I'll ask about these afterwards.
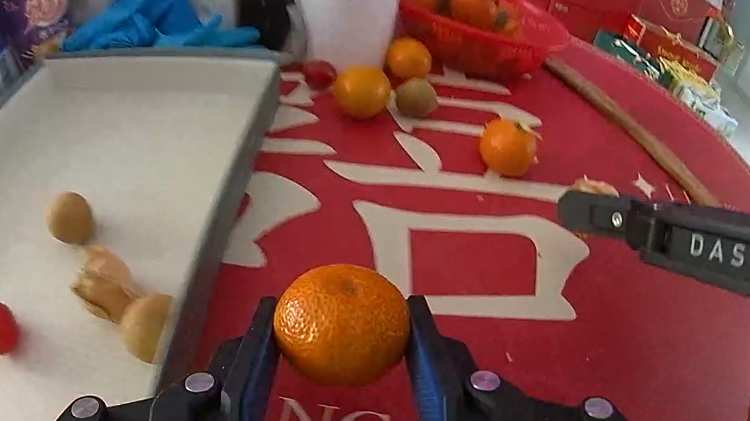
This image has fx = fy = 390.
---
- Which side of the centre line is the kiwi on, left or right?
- Left.
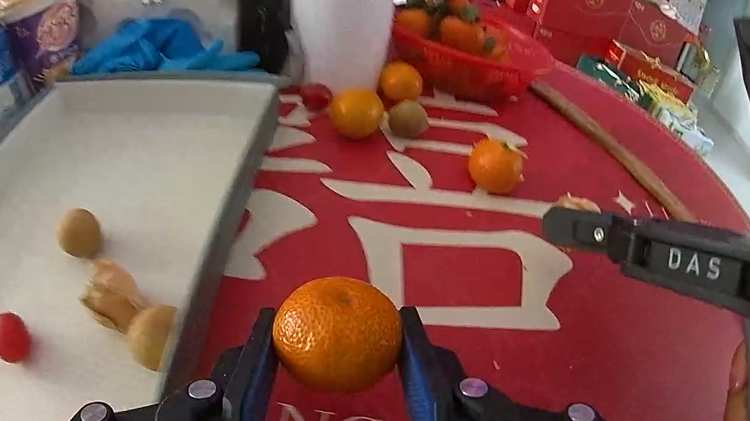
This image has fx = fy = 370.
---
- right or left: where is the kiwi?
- Left.
